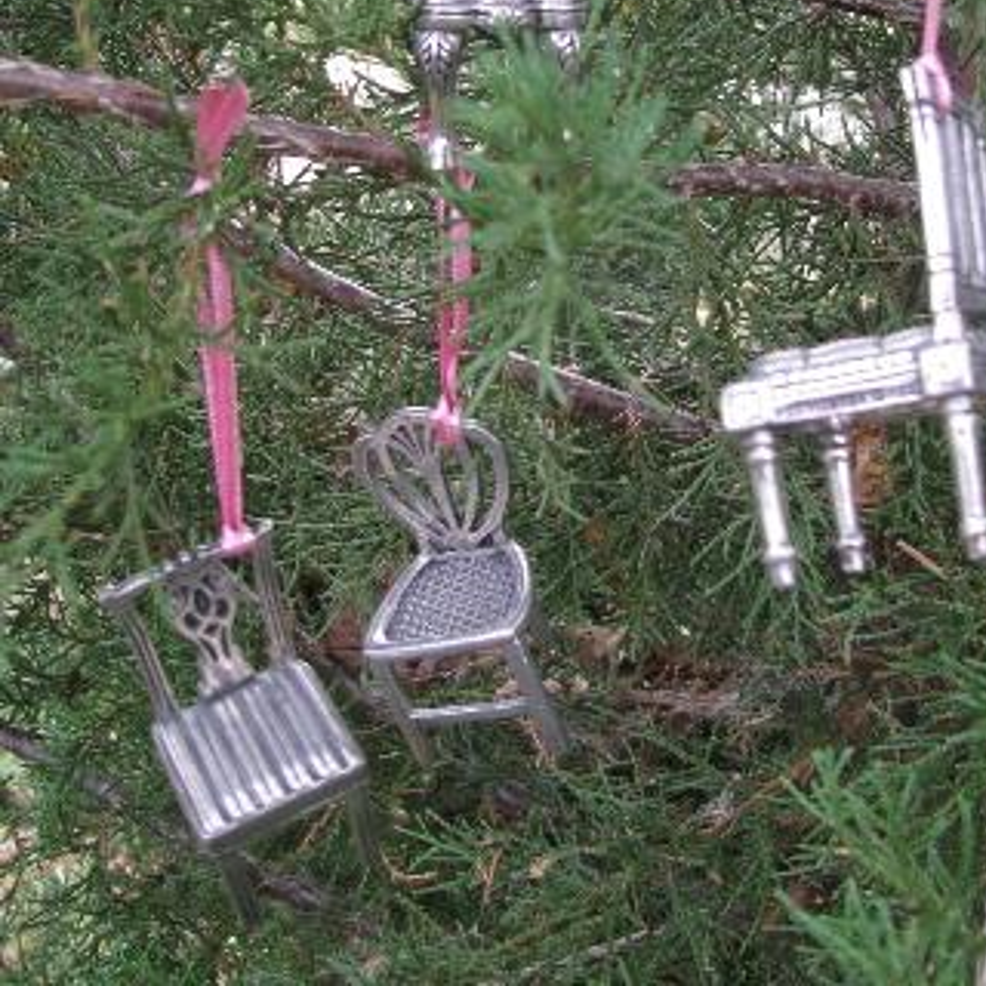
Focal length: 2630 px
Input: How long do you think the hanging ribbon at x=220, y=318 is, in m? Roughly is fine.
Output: 0.07
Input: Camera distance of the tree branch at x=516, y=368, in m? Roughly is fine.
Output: 0.41
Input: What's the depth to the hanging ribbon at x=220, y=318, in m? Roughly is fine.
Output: 0.37
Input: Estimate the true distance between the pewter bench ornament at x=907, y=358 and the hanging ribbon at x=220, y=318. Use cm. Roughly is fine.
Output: 10
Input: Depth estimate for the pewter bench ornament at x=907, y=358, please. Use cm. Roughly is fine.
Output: 32
